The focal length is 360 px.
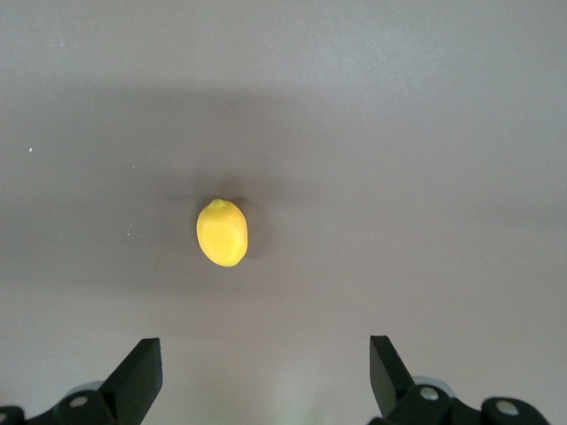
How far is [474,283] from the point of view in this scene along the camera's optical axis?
1.662ft

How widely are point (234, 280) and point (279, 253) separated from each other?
0.262 feet

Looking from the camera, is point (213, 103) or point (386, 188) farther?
point (386, 188)

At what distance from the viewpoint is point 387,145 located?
1.447ft

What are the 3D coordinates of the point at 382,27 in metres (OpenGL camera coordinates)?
(0.111, 0.208, -0.395)

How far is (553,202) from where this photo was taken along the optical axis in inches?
18.12

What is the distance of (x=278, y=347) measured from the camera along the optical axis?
558 millimetres

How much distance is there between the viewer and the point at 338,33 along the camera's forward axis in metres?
0.399

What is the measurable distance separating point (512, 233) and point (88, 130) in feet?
1.887

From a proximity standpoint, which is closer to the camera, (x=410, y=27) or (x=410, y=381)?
(x=410, y=381)

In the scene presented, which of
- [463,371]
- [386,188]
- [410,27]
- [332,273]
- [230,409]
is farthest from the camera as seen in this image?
[230,409]

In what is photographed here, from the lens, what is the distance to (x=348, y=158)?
448 mm

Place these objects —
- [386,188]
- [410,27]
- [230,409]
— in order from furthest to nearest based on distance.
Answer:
1. [230,409]
2. [386,188]
3. [410,27]

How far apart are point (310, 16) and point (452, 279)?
398mm

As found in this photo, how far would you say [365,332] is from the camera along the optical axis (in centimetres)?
54.3

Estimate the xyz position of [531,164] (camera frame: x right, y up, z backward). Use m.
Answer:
(0.316, 0.061, -0.443)

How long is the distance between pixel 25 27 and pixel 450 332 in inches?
27.21

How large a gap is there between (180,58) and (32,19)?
169mm

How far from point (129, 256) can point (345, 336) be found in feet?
1.130

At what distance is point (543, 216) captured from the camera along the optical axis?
46.7 cm

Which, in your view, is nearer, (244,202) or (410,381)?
(410,381)

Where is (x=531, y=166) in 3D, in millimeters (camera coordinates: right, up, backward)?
(317, 59, -444)

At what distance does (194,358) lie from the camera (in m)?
0.571
